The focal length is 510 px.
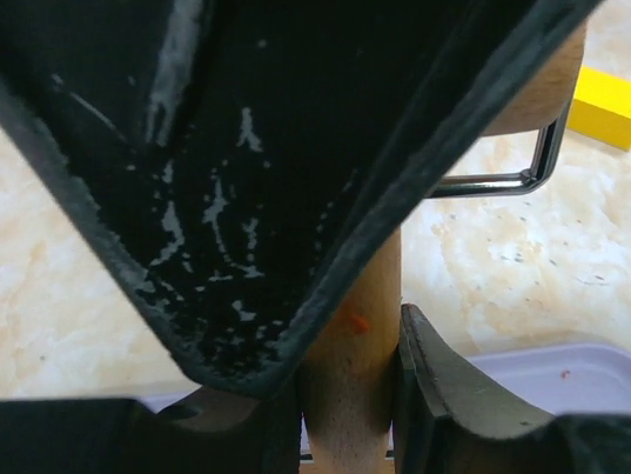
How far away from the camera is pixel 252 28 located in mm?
41

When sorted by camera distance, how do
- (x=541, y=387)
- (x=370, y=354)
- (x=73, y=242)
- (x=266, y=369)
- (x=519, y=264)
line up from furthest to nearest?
1. (x=73, y=242)
2. (x=519, y=264)
3. (x=541, y=387)
4. (x=370, y=354)
5. (x=266, y=369)

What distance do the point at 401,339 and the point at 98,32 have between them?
0.09 meters

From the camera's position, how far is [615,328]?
23.6 centimetres

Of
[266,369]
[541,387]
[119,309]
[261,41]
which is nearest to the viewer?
[261,41]

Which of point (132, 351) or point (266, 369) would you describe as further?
point (132, 351)

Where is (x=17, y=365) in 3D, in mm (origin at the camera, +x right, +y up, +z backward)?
(-160, -69, -284)

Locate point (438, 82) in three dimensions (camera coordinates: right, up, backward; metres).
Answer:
(0.010, 0.013, -0.041)

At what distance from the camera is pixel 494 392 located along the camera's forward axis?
87 millimetres

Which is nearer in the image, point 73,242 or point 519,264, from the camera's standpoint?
point 519,264

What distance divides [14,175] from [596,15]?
0.40 meters

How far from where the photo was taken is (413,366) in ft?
0.33

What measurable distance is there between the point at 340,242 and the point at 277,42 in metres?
0.02

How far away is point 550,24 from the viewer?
3.7 cm

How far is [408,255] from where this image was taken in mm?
273

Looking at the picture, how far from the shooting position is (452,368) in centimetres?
9.8

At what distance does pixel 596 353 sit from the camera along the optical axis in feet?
0.74

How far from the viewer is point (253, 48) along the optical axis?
0.04 metres

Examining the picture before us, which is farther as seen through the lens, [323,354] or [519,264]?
[519,264]

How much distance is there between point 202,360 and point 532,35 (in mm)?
50

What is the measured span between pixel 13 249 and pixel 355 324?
0.29 meters

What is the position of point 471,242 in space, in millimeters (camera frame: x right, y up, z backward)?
(85, -3, -270)

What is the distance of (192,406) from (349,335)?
33mm
